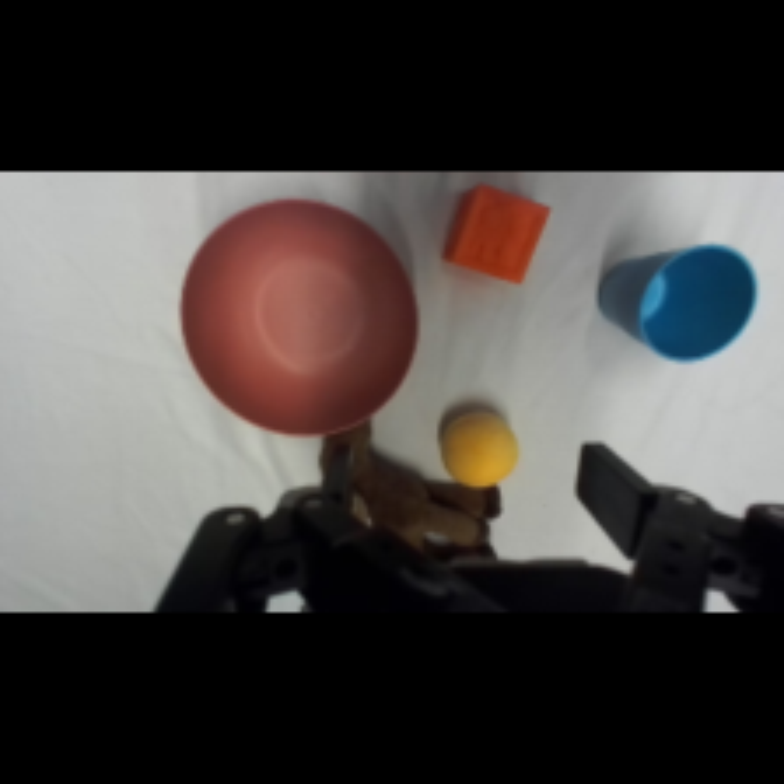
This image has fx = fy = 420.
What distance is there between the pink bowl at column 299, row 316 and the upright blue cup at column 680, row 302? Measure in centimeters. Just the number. 31.8
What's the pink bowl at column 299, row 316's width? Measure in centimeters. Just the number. 17.6
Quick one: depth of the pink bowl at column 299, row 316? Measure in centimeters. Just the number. 37.2
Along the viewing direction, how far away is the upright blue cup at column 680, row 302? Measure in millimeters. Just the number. 345
